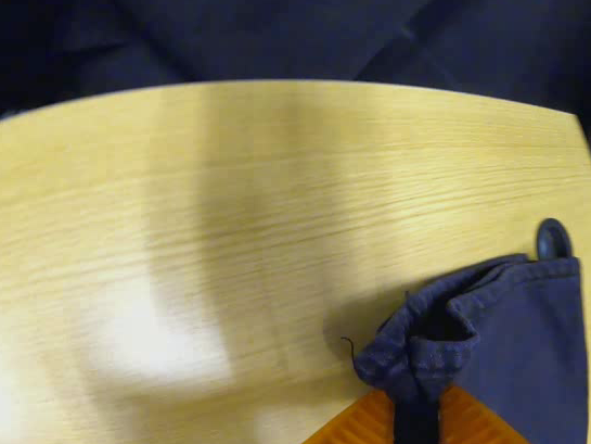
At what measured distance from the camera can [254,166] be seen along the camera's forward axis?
160 mm

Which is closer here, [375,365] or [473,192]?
[375,365]

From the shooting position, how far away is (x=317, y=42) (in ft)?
1.509

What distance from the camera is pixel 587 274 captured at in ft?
0.706

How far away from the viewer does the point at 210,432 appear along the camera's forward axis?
0.411 feet

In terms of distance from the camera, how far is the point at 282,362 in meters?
0.142

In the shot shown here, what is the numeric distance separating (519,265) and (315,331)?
13.0cm

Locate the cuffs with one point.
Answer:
(427, 347)

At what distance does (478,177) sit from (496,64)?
0.851 ft

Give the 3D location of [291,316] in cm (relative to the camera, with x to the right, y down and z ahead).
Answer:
(-0.4, 4.6, 14.8)

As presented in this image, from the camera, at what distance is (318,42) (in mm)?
459

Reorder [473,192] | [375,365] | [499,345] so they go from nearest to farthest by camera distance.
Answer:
[375,365] < [499,345] < [473,192]

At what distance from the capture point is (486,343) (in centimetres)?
15.4

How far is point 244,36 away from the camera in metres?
0.480

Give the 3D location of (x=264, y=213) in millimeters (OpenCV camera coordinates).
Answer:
(-14, -4, 156)

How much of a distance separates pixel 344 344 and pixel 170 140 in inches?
5.25

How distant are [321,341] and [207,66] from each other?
0.576m
